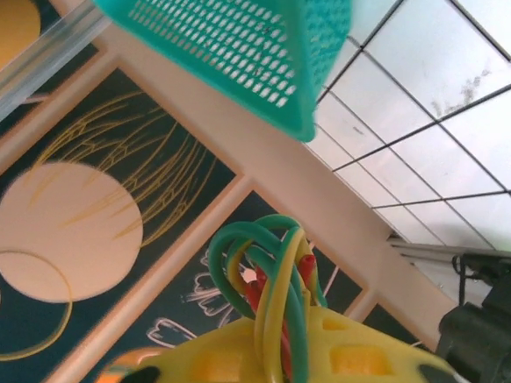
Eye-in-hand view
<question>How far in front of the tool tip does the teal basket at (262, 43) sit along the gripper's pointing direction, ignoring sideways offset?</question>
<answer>0.31 metres</answer>
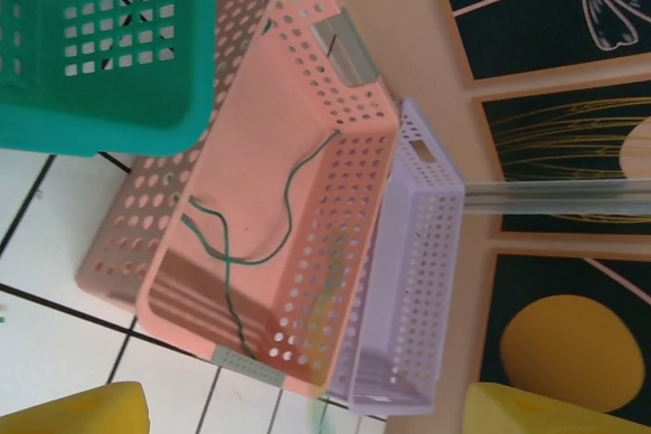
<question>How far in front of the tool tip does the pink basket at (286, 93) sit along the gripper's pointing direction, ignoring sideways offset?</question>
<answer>0.38 metres</answer>
